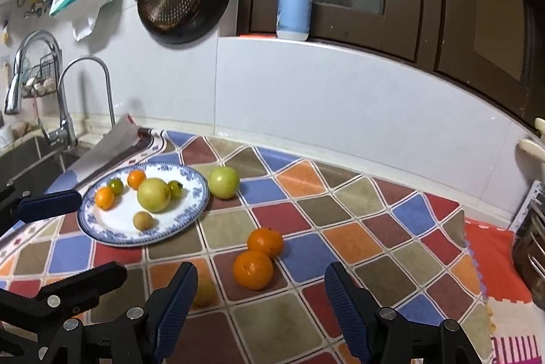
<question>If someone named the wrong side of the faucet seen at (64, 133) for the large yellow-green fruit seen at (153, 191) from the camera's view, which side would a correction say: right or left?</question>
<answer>Right.</answer>
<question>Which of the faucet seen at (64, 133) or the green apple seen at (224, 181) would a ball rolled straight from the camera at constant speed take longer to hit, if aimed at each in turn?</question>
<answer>The faucet.</answer>
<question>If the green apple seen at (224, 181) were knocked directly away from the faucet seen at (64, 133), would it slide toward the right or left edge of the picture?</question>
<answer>Right.</answer>
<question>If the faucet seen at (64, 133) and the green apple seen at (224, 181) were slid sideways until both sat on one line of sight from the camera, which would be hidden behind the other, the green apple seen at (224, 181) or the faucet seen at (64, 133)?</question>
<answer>The faucet.</answer>
